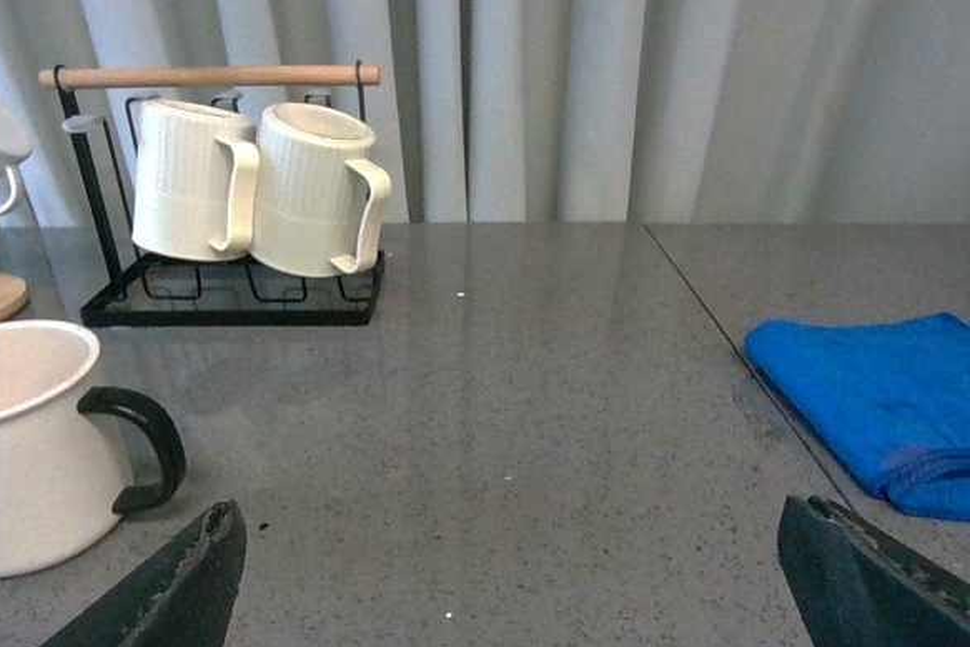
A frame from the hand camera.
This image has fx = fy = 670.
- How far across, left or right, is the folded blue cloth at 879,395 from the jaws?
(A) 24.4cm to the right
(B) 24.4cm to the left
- (A)
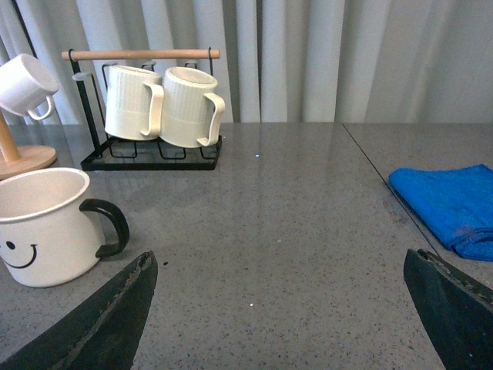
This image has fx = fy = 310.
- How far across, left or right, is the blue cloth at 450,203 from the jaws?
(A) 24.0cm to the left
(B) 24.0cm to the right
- (B)
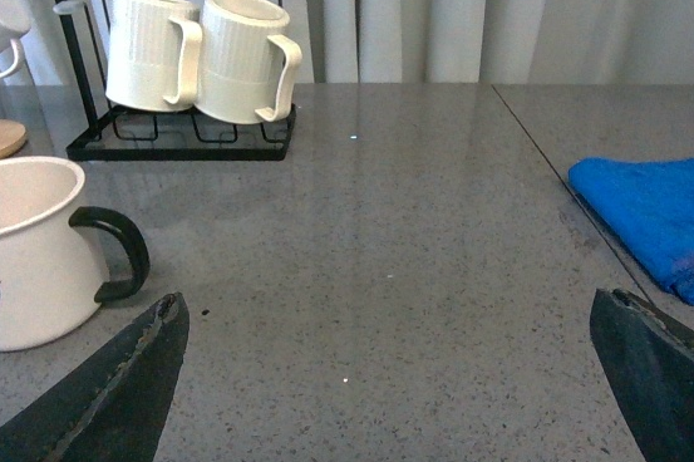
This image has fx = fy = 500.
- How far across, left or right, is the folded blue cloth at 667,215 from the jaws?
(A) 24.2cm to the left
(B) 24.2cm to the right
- (B)
